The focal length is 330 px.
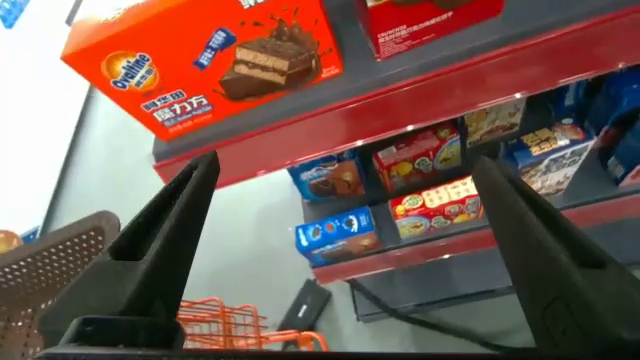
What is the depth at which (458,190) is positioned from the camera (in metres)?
0.524

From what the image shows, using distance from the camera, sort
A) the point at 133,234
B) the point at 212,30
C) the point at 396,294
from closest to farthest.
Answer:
the point at 133,234, the point at 212,30, the point at 396,294

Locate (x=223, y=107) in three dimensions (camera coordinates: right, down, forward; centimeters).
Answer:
(-8.1, -6.2, 27.1)

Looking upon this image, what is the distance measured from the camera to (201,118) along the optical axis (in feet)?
0.912

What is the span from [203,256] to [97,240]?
92.1 cm

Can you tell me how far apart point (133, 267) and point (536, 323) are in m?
0.105

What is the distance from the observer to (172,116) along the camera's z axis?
27.2 cm

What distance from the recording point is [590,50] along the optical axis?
233 mm

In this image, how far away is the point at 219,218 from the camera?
1294mm

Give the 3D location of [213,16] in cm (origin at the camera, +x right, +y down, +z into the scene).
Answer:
(-6.9, -10.5, 20.7)

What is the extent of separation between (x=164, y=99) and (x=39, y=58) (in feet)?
6.565

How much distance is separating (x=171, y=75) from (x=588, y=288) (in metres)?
0.259

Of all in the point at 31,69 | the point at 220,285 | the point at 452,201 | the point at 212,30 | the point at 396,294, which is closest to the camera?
the point at 212,30

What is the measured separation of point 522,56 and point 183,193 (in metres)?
0.246

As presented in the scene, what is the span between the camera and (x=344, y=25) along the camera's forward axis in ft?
0.950

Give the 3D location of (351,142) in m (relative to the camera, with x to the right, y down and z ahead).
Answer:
(0.024, -0.033, 0.269)

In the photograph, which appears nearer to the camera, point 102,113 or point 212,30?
point 212,30

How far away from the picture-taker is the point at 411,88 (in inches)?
9.61

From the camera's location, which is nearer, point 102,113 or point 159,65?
point 159,65

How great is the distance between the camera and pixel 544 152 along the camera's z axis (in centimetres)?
42.9

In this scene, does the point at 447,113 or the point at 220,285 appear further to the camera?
the point at 220,285

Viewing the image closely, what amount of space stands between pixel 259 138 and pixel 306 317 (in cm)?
84.7

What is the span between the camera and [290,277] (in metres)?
1.097
